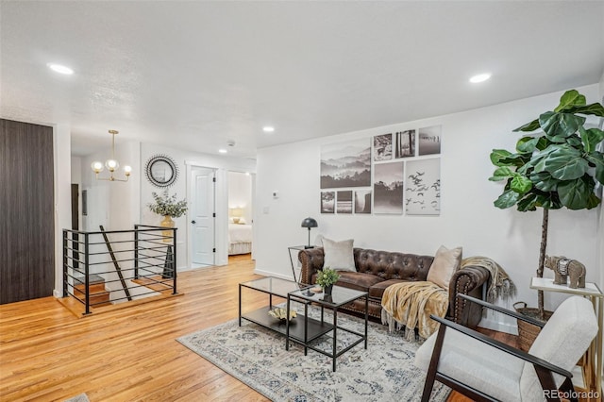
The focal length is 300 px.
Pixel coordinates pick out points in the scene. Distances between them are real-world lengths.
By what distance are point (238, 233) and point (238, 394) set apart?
20.6 feet

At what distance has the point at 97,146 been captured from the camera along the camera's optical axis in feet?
19.8

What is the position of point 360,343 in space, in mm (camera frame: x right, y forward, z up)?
(556, 2846, -1360)

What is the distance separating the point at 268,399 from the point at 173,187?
492 centimetres

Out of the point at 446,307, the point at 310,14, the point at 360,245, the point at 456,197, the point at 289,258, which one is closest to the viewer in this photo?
the point at 310,14

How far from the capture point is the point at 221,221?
674cm

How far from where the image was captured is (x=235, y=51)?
2205mm

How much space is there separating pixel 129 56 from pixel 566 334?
325 cm

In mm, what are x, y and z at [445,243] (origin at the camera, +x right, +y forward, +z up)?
(1755, 3625, -524)

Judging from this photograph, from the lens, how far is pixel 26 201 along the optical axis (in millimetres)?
4145

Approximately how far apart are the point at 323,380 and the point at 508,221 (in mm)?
2538

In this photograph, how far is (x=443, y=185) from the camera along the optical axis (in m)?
3.66

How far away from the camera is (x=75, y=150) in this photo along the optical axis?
6473 mm

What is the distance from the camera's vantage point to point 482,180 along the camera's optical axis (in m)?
3.38

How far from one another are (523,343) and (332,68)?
2885mm

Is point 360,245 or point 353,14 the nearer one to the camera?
point 353,14

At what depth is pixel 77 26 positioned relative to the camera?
1903mm

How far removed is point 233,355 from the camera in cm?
264

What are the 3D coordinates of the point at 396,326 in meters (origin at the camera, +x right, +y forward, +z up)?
(1.03, 3.22, -1.37)

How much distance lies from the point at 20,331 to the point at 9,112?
264cm

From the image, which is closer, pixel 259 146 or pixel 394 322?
pixel 394 322

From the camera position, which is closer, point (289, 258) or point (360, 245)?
point (360, 245)

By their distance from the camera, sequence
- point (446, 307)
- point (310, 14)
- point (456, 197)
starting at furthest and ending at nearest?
point (456, 197) → point (446, 307) → point (310, 14)
